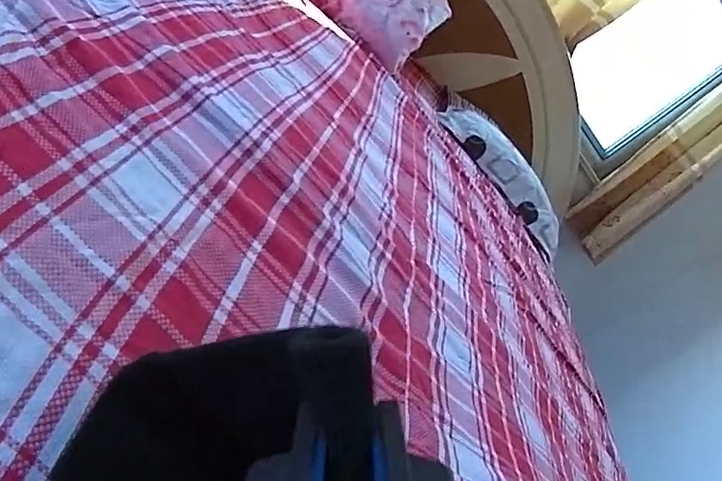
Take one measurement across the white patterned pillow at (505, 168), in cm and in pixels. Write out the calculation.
Physical size: about 57.3 cm
Edges: (447, 95), (559, 236)
Apparent size = sqrt((559 - 447)^2 + (236 - 95)^2) = 180 px
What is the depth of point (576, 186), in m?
1.936
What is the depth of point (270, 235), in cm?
37.8
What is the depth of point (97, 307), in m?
0.221
